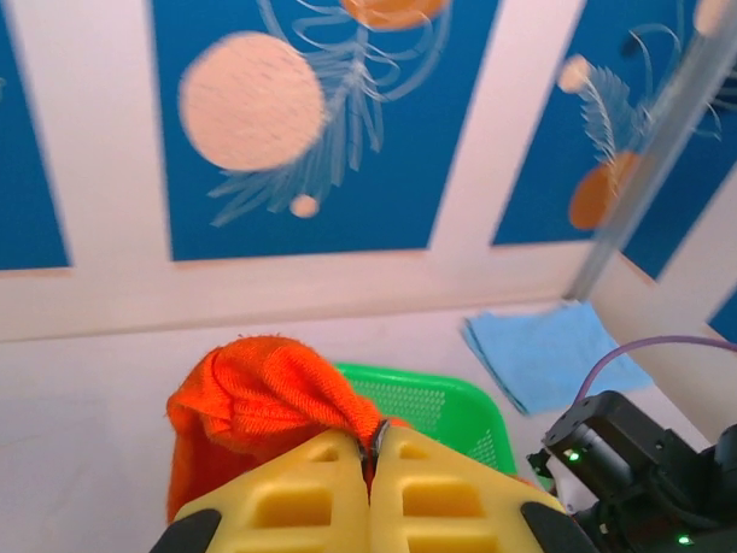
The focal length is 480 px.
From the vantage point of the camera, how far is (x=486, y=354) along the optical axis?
80.5cm

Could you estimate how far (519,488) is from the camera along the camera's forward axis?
6.7 cm

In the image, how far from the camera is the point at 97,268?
64.3cm

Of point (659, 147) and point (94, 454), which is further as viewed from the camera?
point (659, 147)

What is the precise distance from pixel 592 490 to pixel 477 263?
1.849ft

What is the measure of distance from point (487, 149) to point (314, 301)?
0.374 metres

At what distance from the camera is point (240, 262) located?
0.713 meters

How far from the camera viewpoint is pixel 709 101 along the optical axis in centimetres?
77.1

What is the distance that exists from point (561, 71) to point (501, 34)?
12.7 centimetres

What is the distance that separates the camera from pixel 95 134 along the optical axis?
1.771 ft

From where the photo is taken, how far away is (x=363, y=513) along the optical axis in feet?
0.203

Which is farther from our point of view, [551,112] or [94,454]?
[551,112]

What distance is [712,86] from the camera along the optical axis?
30.06 inches

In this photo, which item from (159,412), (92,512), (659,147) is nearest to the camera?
(92,512)

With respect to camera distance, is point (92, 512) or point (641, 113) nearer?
point (92, 512)

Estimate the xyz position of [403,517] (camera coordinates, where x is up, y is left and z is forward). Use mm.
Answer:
(-31, -4, 60)

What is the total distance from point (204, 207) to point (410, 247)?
1.119 feet

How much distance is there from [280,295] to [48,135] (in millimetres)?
384

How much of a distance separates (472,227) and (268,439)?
0.762 meters

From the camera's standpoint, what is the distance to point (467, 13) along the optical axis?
0.596 metres

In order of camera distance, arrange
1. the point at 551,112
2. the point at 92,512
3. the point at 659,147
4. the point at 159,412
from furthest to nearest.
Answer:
1. the point at 659,147
2. the point at 551,112
3. the point at 159,412
4. the point at 92,512

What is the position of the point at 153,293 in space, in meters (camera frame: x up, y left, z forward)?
(-0.025, 0.318, 0.697)

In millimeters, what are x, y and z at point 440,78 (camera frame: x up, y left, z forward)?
(266, -97, 638)
